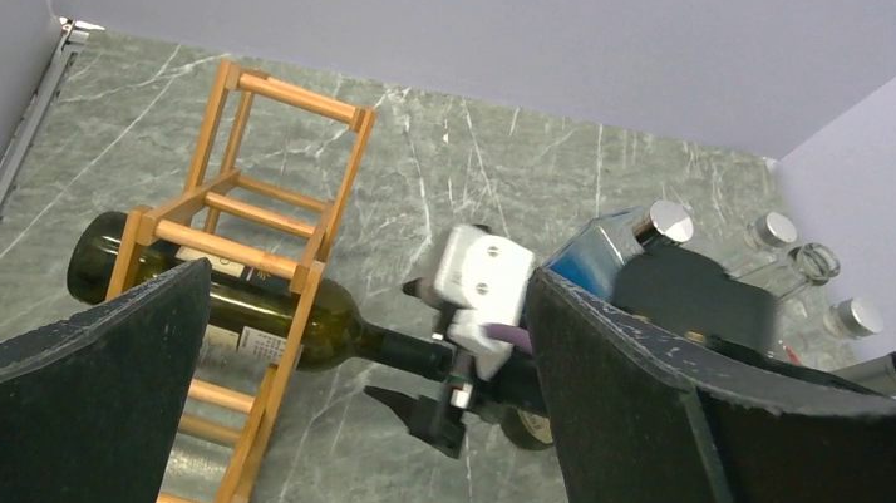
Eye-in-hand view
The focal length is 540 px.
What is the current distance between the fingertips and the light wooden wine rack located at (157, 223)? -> The gap is 0.248 meters.
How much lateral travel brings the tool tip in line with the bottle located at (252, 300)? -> 0.094 meters to the left or so.
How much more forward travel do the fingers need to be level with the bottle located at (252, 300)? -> Roughly 0.114 meters ahead of the tips.
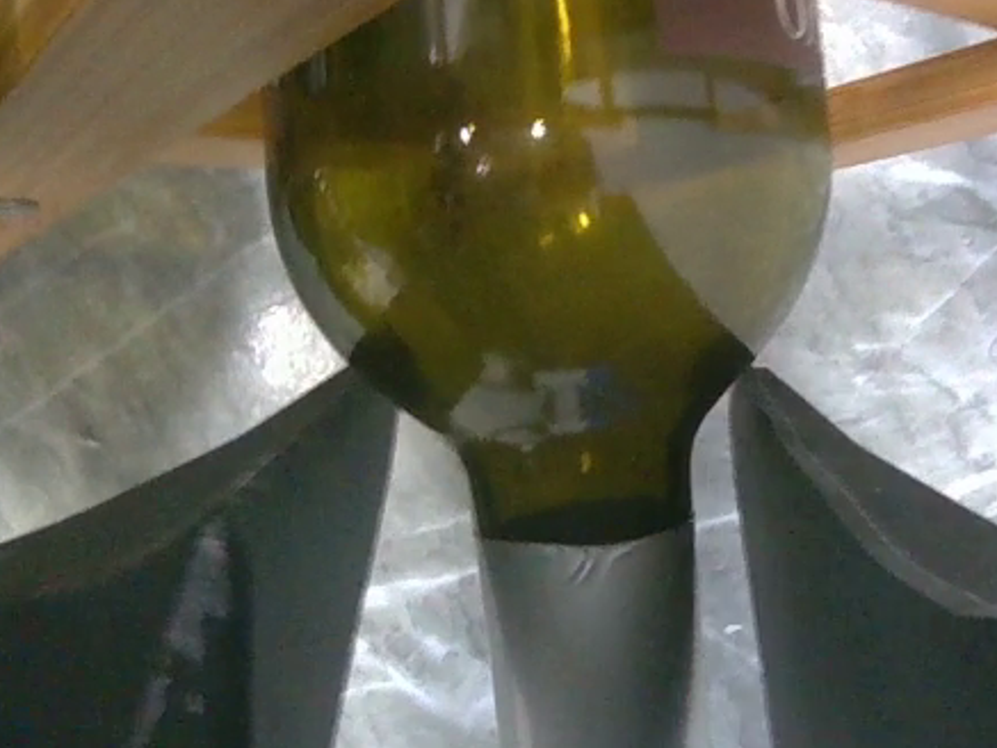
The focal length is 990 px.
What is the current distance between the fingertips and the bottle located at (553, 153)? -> The gap is 0.057 meters.
